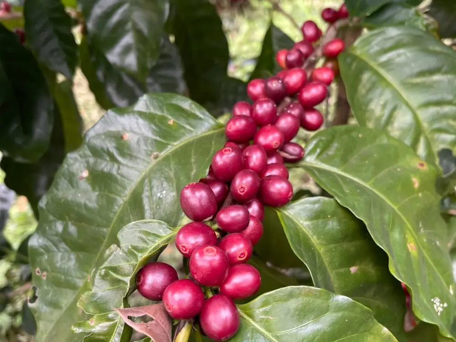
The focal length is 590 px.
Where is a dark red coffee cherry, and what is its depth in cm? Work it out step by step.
Position in the image: (155, 279)
Edge pixels: (139, 293), (171, 266)
Apparent size = √((171 - 139)² + (293 - 266)²) = 42 px
True size ≈ 1.5 cm
Depth = focal length × true size / apparent size = 590 × 1.5 / 42 = 21.1 cm
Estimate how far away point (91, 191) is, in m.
0.26
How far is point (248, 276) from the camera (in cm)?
21.0
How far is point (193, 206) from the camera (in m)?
0.22
